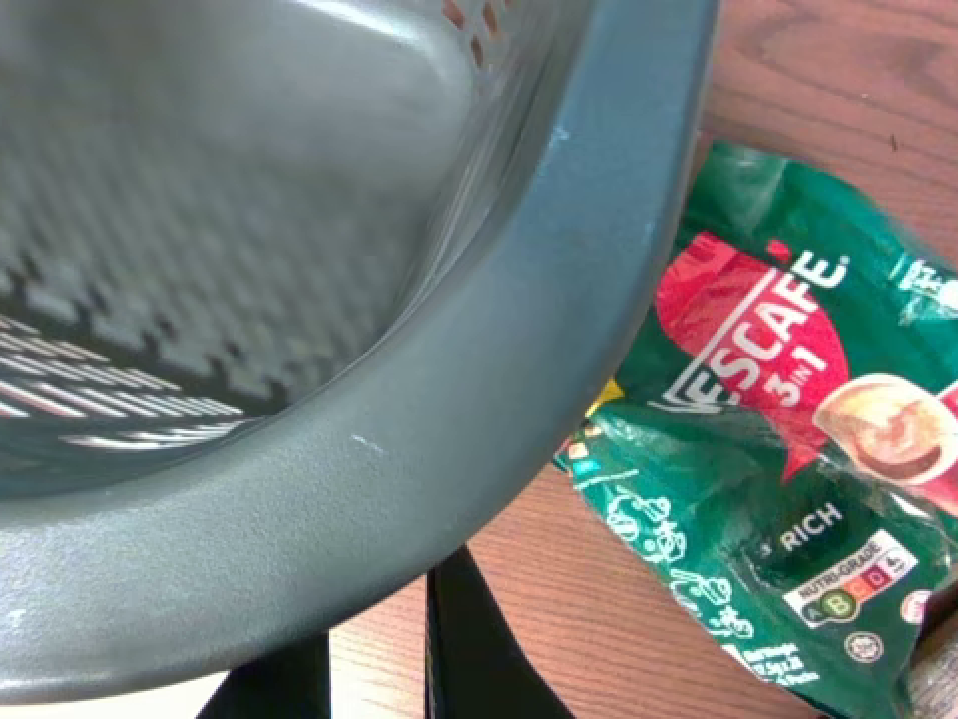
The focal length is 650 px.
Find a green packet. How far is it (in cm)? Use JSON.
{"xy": [795, 458], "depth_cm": 25.9}
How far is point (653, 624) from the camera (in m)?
0.324
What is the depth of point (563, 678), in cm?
31.9
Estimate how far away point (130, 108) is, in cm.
33.7
